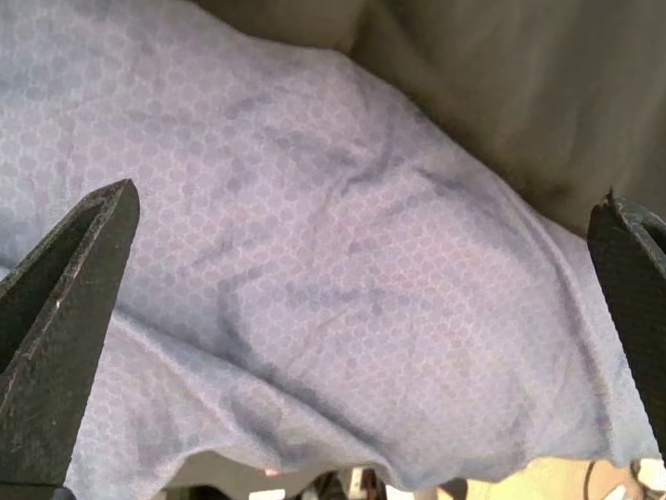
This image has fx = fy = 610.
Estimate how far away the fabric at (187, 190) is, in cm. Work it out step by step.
True span ~ 21.1 cm
Opposite edges: (167, 479), (201, 11)
Apparent span = sqrt((201 - 167)**2 + (479 - 11)**2) = 469 px
Distance = focal length * true span / apparent span = 610 * 21.1 / 469 = 27.4 cm
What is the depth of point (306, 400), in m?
0.30
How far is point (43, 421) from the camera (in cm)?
8.7
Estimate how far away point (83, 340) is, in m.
0.10
